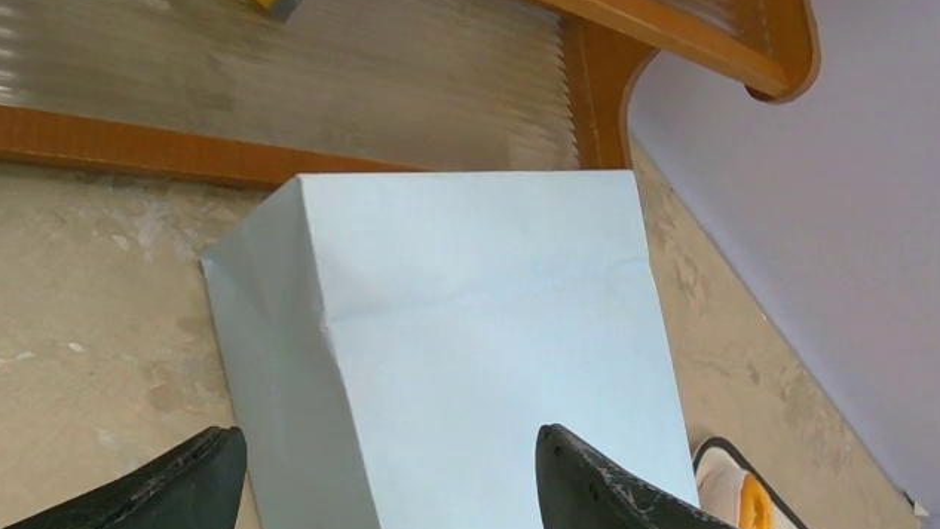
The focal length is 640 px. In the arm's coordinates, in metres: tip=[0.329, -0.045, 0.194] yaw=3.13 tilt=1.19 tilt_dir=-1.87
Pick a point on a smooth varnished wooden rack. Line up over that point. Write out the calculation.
Smooth varnished wooden rack: pixel (79, 132)
Going straight down, the gripper lands at: (168, 464)
Offset right in the picture ≈ -0.059 m
Offset up in the picture ≈ 0.134 m
Picture right, in the arm's axes = (cos(yaw), sin(yaw)) = (cos(3.13), sin(3.13)) = (-1.000, 0.012)
Picture up, in the arm's axes = (-sin(yaw), cos(yaw)) = (-0.012, -1.000)
Move = offset right × picture right + offset up × picture up = -0.059 × (-1.000, 0.012) + 0.134 × (-0.012, -1.000) = (0.057, -0.135) m
Goal = tip + move = (0.329, -0.045) + (0.057, -0.135) = (0.386, -0.180) m
Distance to move = √(0.057² + (-0.135)²) = 0.147 m
Already lined up (within 0.02 m)? 0.147 ≥ 0.02, so no
